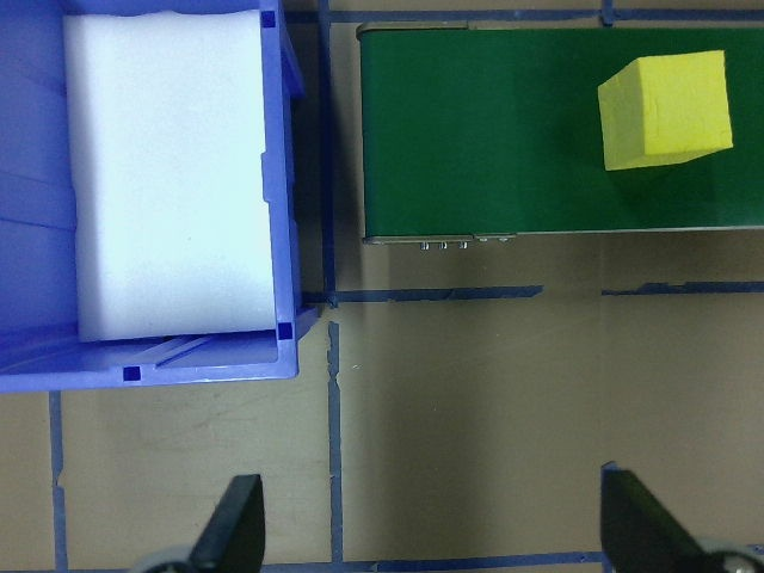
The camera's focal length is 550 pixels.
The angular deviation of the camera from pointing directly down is 2°.
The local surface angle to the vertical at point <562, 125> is 90°.
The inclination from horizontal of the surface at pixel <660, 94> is 5°.
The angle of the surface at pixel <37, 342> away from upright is 3°.
